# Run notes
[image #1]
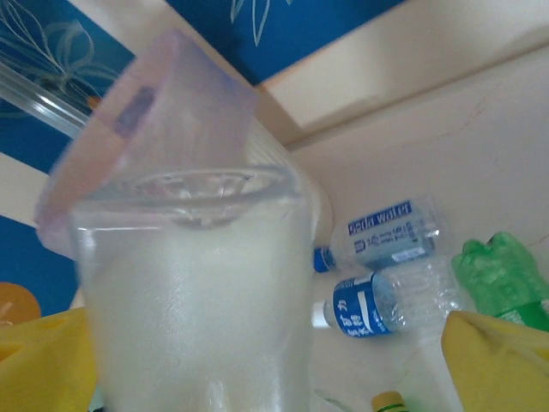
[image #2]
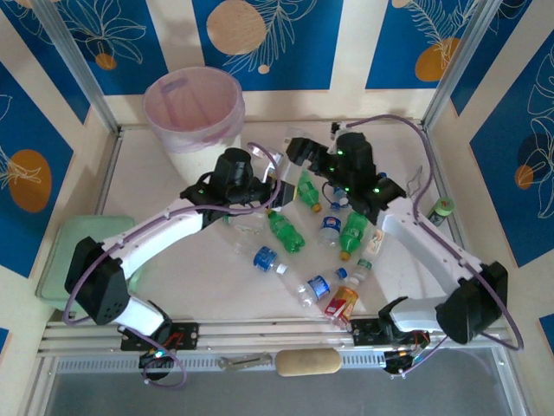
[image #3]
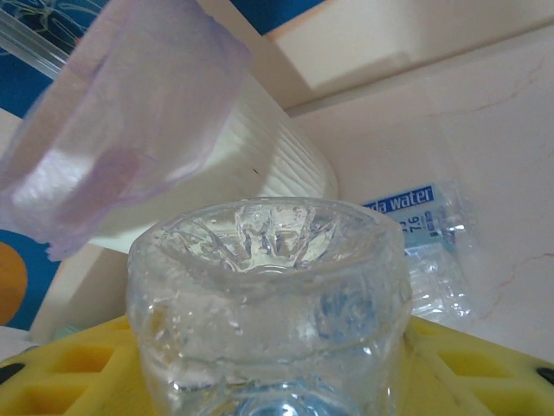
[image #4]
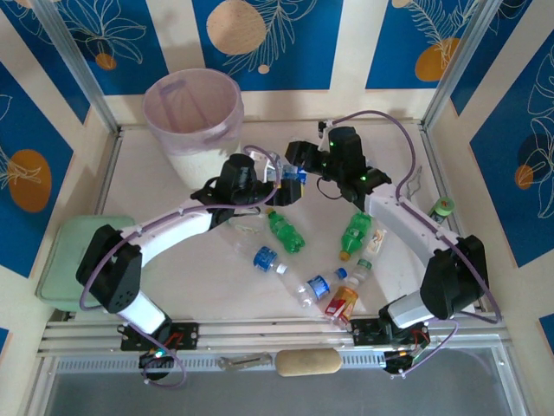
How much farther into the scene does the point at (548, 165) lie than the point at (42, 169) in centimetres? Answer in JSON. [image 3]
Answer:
{"value_cm": 8.0}
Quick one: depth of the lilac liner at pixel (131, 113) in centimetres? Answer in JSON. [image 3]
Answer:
{"value_cm": 21.9}
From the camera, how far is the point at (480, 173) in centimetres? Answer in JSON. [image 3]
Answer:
{"value_cm": 33.3}
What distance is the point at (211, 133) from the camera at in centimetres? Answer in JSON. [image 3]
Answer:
{"value_cm": 25.8}
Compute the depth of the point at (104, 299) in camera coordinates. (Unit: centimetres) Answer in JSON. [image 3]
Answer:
{"value_cm": 70.0}
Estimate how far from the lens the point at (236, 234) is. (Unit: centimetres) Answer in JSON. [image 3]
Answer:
{"value_cm": 11.8}
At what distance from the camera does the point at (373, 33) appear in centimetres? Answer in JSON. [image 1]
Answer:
{"value_cm": 44.3}
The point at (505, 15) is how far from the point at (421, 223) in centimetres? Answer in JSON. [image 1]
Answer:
{"value_cm": 27.8}
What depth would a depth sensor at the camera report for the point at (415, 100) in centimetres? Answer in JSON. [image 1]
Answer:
{"value_cm": 49.9}
